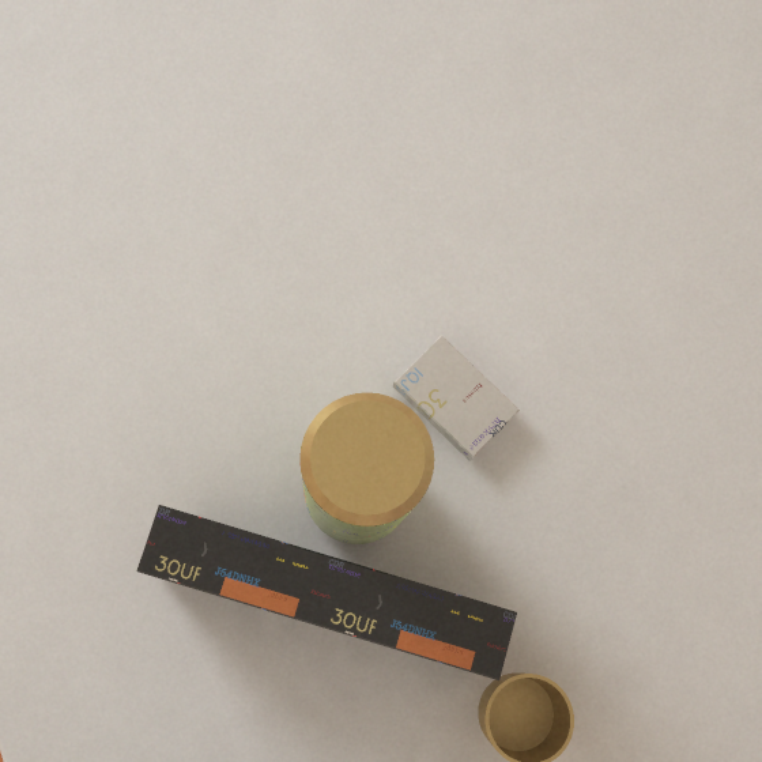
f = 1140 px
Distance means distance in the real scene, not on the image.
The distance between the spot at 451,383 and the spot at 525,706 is 0.163 m.
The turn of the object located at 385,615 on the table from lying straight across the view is 16°.
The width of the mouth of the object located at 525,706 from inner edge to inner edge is 0.038 m.
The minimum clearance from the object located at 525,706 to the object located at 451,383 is 0.106 m.
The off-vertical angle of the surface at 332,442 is 90°.
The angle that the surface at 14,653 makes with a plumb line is 90°.
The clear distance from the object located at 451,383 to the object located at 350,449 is 0.025 m.
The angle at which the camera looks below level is 78°.
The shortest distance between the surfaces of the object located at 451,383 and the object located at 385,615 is 0.069 m.
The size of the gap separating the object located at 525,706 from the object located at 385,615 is 0.007 m.
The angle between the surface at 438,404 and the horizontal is 0°.
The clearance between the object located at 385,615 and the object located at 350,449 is 0.011 m.
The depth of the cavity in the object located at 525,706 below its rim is 0.032 m.
